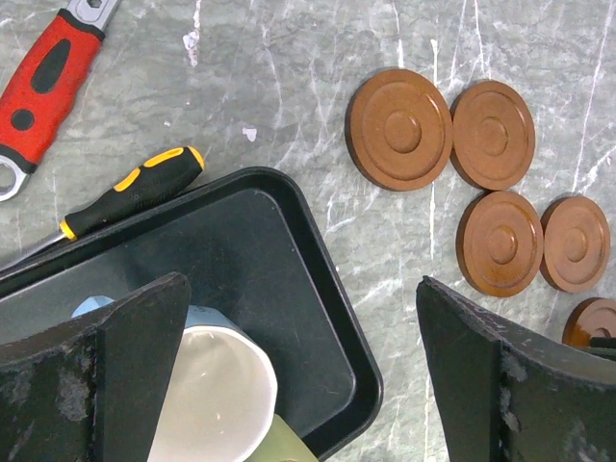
- What depth would a depth sensor at the camera report for the spot at pixel 548,190 in centimetres?
= 45.5
- which one closer to camera, the spot at pixel 29,422 or the spot at pixel 437,296?
= spot at pixel 29,422
- Checking: how far is the spot at pixel 437,296 from the spot at pixel 416,395 in centimetres?
= 31.4
- Distance from camera: which is greater, the spot at pixel 488,41 or the spot at pixel 182,52?
= spot at pixel 488,41
